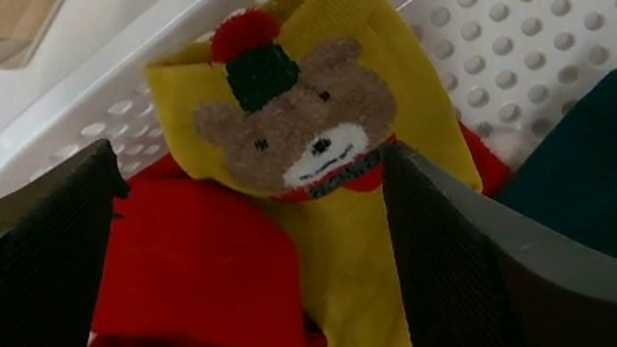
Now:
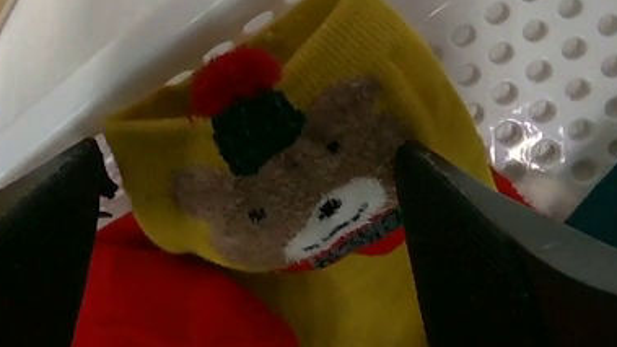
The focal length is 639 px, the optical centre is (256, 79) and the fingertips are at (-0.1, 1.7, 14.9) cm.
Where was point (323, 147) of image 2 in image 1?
[316, 94]
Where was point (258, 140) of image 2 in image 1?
[261, 83]
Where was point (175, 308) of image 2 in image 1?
[196, 224]
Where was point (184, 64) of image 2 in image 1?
[208, 26]
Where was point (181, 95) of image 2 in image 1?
[203, 45]
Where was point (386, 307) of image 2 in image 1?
[372, 240]
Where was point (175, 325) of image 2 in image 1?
[196, 238]
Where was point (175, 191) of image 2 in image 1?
[197, 122]
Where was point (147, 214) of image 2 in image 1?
[175, 140]
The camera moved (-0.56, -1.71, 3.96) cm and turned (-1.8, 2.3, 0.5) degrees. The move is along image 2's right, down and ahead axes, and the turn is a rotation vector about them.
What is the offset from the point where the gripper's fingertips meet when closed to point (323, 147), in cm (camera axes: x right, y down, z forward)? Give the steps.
Same point in image 1: (316, 94)
Lens distortion: small
Corrected for the turn = (316, 94) rotated by (1.8, -2.3, -0.5) degrees = (290, 73)
Shift in y = 73 − 147 = -74 px
Pixels from centre = 73 − 79 = -6 px
Depth = (focal length × move down − pixels from centre × move ahead) ÷ shift = (639 × (-1.71) − (-6) × 3.96) ÷ (-74) = (-1092.69 − (-23.76)) ÷ (-74) = -1068.93 ÷ (-74) = 14.4 cm
Right of the camera = (x − centre x) × depth ÷ focal length = (323 − 256) × 14.4 ÷ 639 = 1.5 cm
Down from the camera = (y − centre y) × depth ÷ focal length = (147 − 79) × 14.4 ÷ 639 = 1.5 cm
Offset = (right, down, depth) − fingertips = (1.5, 1.5, 14.4) − (-0.1, 1.7, 14.9) = (1.6, -0.2, -0.5) cm
Would closing now pinch that exact spot? yes
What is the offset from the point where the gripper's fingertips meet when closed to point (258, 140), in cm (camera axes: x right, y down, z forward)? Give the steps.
Same point in image 1: (261, 83)
Lens distortion: small
Corrected for the turn = (261, 83) rotated by (1.8, -2.3, -0.5) degrees = (235, 63)
Shift in y = 63 − 140 = -77 px
Pixels from centre = 63 − 79 = -16 px
Depth = (focal length × move down − pixels from centre × move ahead) ÷ shift = (639 × (-1.71) − (-16) × 3.96) ÷ (-77) = (-1092.69 − (-63.36)) ÷ (-77) = -1029.33 ÷ (-77) = 13.4 cm
Right of the camera = (x − centre x) × depth ÷ focal length = (258 − 256) × 13.4 ÷ 639 = 0.0 cm
Down from the camera = (y − centre y) × depth ÷ focal length = (140 − 79) × 13.4 ÷ 639 = 1.3 cm
Offset = (right, down, depth) − fingertips = (0.0, 1.3, 13.4) − (-0.1, 1.7, 14.9) = (0.1, -0.4, -1.5) cm
Would closing now pinch that exact spot? maybe
